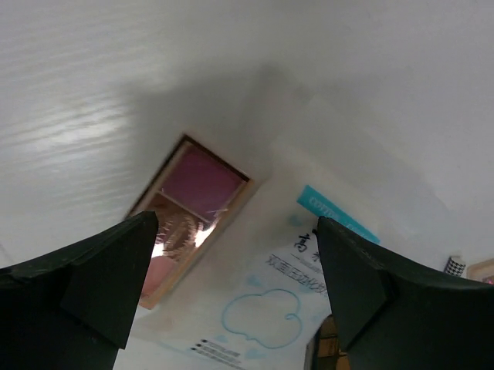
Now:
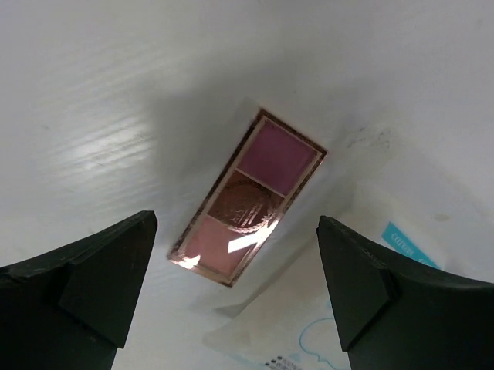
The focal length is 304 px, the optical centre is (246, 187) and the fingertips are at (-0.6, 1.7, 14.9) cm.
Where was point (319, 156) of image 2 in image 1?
[243, 184]
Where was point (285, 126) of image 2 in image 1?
[210, 153]
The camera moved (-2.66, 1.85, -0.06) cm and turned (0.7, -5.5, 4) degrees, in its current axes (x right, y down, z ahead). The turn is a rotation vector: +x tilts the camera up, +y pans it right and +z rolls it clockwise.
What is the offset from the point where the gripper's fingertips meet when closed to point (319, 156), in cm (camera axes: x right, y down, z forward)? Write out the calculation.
Match in image 1: (243, 184)
Lens distortion: small
Corrected for the turn = (243, 184) rotated by (-0.7, 5.5, -4) degrees = (272, 187)
Shift in x = 272 − 319 = -47 px
Pixels from centre = 272 − 246 = 26 px
Depth = (focal length × move right − pixels from centre × move ahead) / shift = (304 × (-2.66) − 26 × (-0.06)) / (-47) = (-808.64 − (-1.56)) / (-47) = -807.08 / (-47) = 17.2 cm
Right of the camera = (x − centre x) × depth / focal length = (319 − 246) × 17.2 / 304 = 4.1 cm
Down from the camera = (y − centre y) × depth / focal length = (156 − 187) × 17.2 / 304 = -1.8 cm
From the fingertips = (right, down, depth) − fingertips = (4.1, -1.8, 17.2) − (-0.6, 1.7, 14.9) = (4.7, -3.5, 2.3) cm
Would closing now pinch that exact spot? no
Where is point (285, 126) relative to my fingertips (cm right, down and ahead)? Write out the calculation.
Match in image 1: (210, 153)
Lens distortion: small
Corrected for the turn = (210, 153) rotated by (-0.7, 5.5, -4) degrees = (237, 159)
Shift in x = 237 − 285 = -48 px
Pixels from centre = 237 − 246 = -9 px
Depth = (focal length × move right − pixels from centre × move ahead) / shift = (304 × (-2.66) − (-9) × (-0.06)) / (-48) = (-808.64 − 0.54) / (-48) = -809.18 / (-48) = 16.9 cm
Right of the camera = (x − centre x) × depth / focal length = (285 − 246) × 16.9 / 304 = 2.2 cm
Down from the camera = (y − centre y) × depth / focal length = (126 − 187) × 16.9 / 304 = -3.4 cm
From the fingertips = (right, down, depth) − fingertips = (2.2, -3.4, 16.9) − (-0.6, 1.7, 14.9) = (2.8, -5.1, 2.0) cm
Would closing now pinch that exact spot? no
